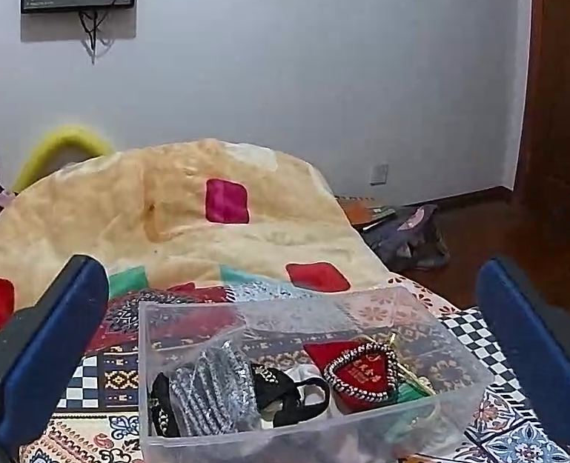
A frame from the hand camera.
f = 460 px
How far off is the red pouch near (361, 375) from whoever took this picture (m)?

around 0.334 metres

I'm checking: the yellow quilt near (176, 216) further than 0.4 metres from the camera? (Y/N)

Y

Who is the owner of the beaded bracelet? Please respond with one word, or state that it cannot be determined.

Indeterminable

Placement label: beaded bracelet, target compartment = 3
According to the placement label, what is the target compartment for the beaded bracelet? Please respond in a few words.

Compartment 3

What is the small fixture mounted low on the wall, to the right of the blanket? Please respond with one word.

Outlet

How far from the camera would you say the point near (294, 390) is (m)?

around 0.306 metres

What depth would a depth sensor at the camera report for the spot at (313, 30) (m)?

around 1.612 metres

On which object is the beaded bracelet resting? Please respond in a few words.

On the red pouch

